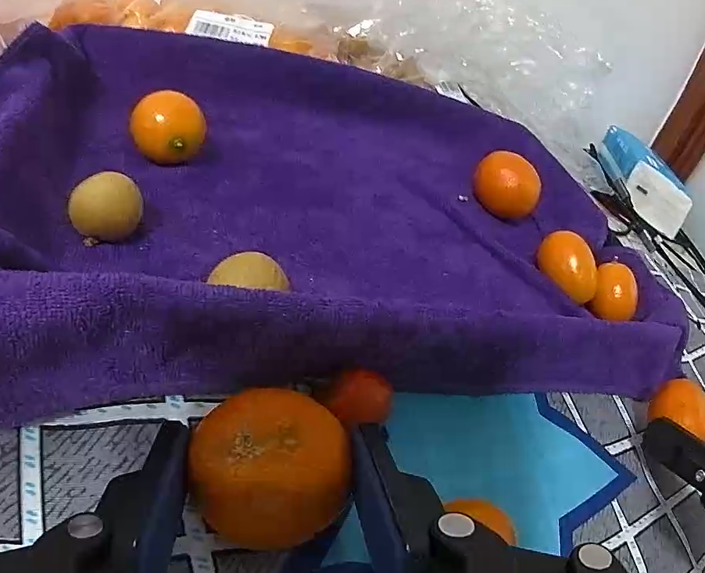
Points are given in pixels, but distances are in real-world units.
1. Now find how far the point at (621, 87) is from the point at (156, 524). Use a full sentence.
From the point at (156, 524) to the point at (621, 87) it is 68.0 cm.
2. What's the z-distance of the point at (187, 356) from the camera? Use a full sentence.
From where the picture was taken, the point at (187, 356) is about 11.6 cm away.
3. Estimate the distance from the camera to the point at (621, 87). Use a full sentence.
The point at (621, 87) appears at a camera distance of 52.9 cm.
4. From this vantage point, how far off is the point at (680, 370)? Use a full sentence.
Relative to the camera, the point at (680, 370) sits at a depth of 25.8 cm.
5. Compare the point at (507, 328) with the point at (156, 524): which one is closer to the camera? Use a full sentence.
Checking the point at (507, 328) against the point at (156, 524), the one with less depth is the point at (156, 524).
